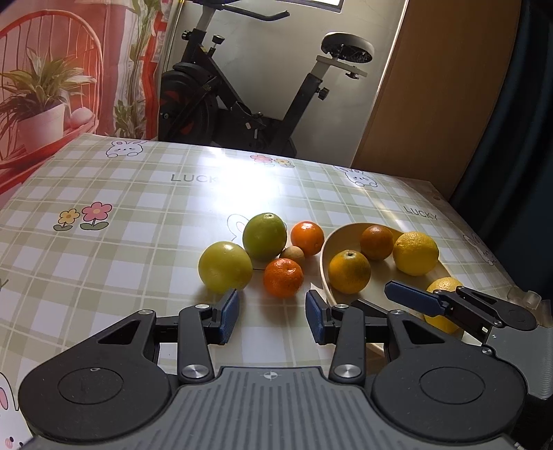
I want to know how far the surface at (329,280) is from the camera. Answer: 24.6 cm.
I want to know how far the surface at (270,309) is from the camera. Answer: 22.7 cm.
I want to know how far the surface at (81,226) is from the camera. Answer: 24.1 cm.
I want to know how far the surface at (252,181) is from the camera. Answer: 38.9 cm.
I want to know how far the surface at (272,189) is from the camera. Answer: 38.2 cm.
I want to know how far the surface at (389,222) is from the camera. Answer: 38.9 cm.
